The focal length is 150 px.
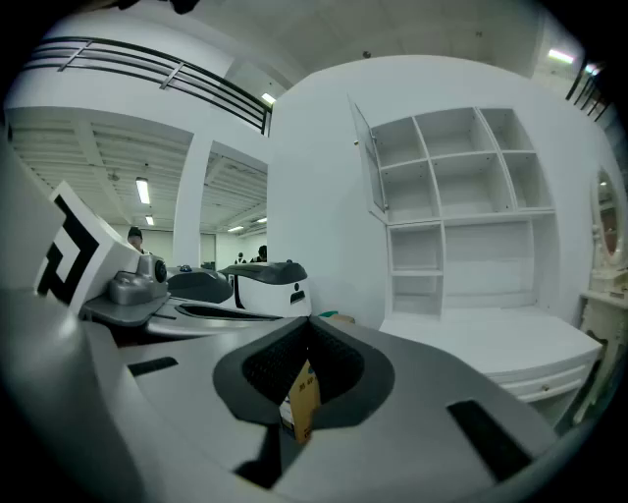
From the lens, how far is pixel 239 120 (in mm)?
1584

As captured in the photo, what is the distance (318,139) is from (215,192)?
255.5 cm

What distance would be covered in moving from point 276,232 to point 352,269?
37.43 inches

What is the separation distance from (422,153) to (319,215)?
2.892ft

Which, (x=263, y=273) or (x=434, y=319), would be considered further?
(x=263, y=273)

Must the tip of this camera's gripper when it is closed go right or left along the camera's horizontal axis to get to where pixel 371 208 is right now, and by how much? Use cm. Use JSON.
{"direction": "right", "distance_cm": 21.5}

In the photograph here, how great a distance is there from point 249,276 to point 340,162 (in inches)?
44.44

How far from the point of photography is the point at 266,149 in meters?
1.763

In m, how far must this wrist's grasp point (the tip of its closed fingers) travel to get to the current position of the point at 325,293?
1.145

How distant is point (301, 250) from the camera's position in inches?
54.08

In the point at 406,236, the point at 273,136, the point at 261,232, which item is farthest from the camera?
the point at 261,232

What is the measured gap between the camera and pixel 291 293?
0.917 m

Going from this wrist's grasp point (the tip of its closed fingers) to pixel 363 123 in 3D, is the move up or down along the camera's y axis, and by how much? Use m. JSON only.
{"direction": "up", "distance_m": 0.718}

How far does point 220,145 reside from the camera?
51.54 inches

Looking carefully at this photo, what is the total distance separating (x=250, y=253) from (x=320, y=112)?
5774 mm

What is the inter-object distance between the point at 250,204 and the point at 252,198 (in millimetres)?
432

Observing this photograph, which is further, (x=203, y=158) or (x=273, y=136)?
(x=273, y=136)

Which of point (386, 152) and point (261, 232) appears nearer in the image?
point (386, 152)

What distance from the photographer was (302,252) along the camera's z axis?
1.368 m

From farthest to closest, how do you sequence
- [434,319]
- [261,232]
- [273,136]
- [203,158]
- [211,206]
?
[261,232], [211,206], [273,136], [203,158], [434,319]

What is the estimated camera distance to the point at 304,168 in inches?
54.99

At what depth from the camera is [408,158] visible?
815mm

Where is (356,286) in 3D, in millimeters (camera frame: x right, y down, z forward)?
(324, 289, 1040)

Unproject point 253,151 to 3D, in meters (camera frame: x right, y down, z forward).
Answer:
(-0.738, -1.196, 1.611)

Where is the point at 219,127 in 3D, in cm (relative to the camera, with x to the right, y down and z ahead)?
(-104.4, -134.4, 123.1)

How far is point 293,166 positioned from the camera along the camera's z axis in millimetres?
1498

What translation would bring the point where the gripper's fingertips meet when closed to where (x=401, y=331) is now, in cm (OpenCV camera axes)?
(42.3, 34.1, 46.6)
